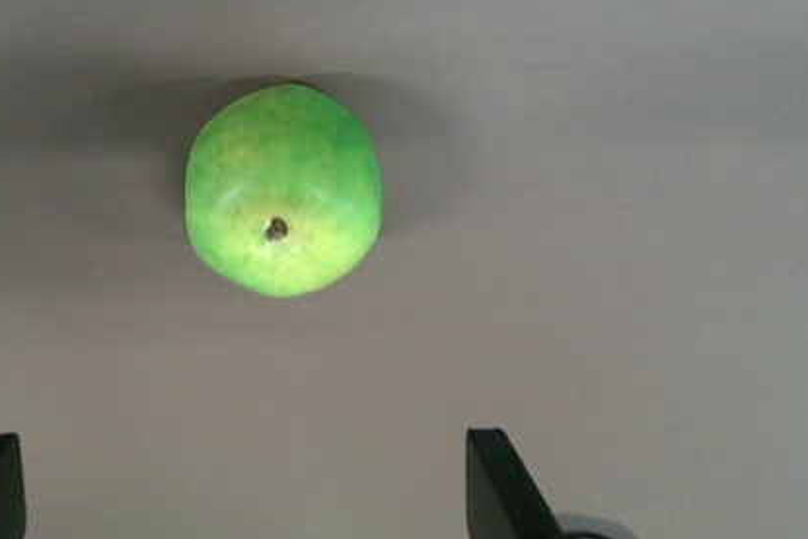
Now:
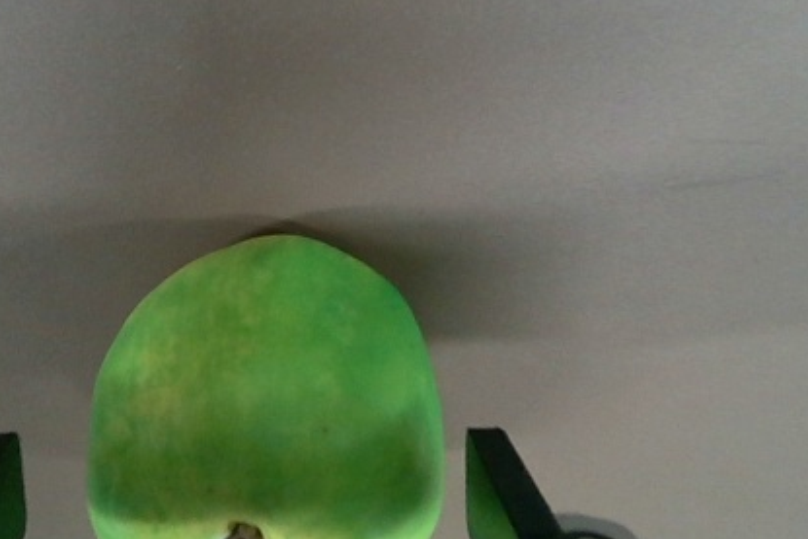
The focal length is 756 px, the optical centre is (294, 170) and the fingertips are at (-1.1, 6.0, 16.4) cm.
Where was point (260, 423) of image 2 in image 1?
[292, 161]
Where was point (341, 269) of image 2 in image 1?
[328, 101]
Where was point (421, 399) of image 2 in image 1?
[371, 166]
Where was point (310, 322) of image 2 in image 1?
[315, 121]
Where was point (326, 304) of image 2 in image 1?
[322, 115]
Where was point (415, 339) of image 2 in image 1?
[368, 143]
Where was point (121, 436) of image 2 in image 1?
[215, 172]
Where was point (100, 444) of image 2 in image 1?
[199, 180]
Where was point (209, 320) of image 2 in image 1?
[261, 117]
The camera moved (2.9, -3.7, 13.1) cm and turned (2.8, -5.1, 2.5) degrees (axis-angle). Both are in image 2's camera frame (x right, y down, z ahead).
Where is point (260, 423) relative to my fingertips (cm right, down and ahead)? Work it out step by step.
In image 1: (292, 161)
Lens distortion: small
With the camera's turn undone = (292, 161) rotated by (-2.8, 5.1, -2.5) degrees = (360, 197)
Shift in y = 197 - 423 = -226 px
Pixels from centre = 197 - 170 = 27 px
Depth = (focal length * move down - pixels from centre * move ahead) / shift = (756 * (-3.7) - 27 * 13.1) / (-226) = (-2797.2 - 353.7) / (-226) = -3150.9 / (-226) = 13.9 cm
Right of the camera = (x - centre x) * depth / focal length = (260 - 294) * 13.9 / 756 = -0.6 cm
Down from the camera = (y - centre y) * depth / focal length = (423 - 170) * 13.9 / 756 = 4.7 cm
Offset = (right, down, depth) - fingertips = (-0.6, 4.7, 13.9) - (-1.1, 6.0, 16.4) = (0.5, -1.3, -2.5) cm
Between the fingers? maybe
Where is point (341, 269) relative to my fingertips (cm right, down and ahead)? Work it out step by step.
In image 1: (328, 101)
Lens distortion: small
With the camera's turn undone = (328, 101) rotated by (-2.8, 5.1, -2.5) degrees = (393, 135)
Shift in y = 135 - 269 = -134 px
Pixels from centre = 135 - 170 = -35 px
Depth = (focal length * move down - pixels from centre * move ahead) / shift = (756 * (-3.7) - (-35) * 13.1) / (-134) = (-2797.2 - (-458.5)) / (-134) = -2338.7 / (-134) = 17.5 cm
Right of the camera = (x - centre x) * depth / focal length = (341 - 294) * 17.5 / 756 = 1.1 cm
Down from the camera = (y - centre y) * depth / focal length = (269 - 170) * 17.5 / 756 = 2.3 cm
Offset = (right, down, depth) - fingertips = (1.1, 2.3, 17.5) - (-1.1, 6.0, 16.4) = (2.2, -3.7, 1.1) cm
Between the fingers? no
